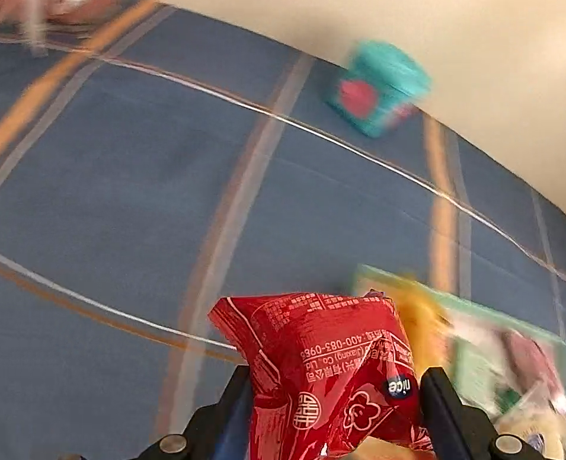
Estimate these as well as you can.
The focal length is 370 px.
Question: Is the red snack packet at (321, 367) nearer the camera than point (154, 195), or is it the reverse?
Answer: The red snack packet at (321, 367) is nearer the lens.

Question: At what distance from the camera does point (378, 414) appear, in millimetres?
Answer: 89 millimetres.

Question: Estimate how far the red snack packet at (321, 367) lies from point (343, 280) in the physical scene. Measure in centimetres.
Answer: roughly 19.4 centimetres

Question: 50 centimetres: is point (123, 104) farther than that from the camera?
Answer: No

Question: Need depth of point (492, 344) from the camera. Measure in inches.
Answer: Approximately 12.1 inches.

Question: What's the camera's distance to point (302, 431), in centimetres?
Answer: I'd estimate 8.4 centimetres.

